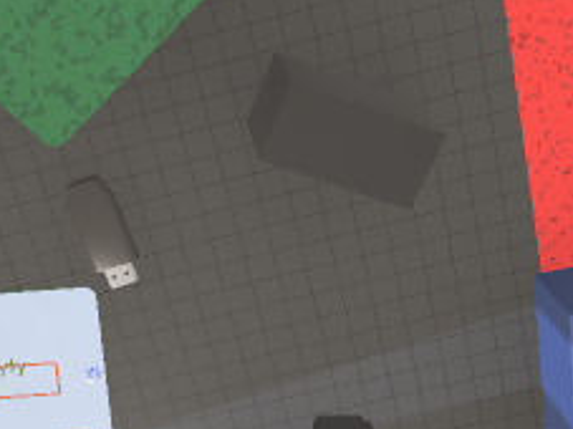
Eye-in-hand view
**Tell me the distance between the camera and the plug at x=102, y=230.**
23.5 centimeters.

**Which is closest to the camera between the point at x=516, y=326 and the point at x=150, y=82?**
The point at x=150, y=82.

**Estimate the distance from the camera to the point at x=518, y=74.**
24.1 centimeters.

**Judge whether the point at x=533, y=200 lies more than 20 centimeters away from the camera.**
Yep.

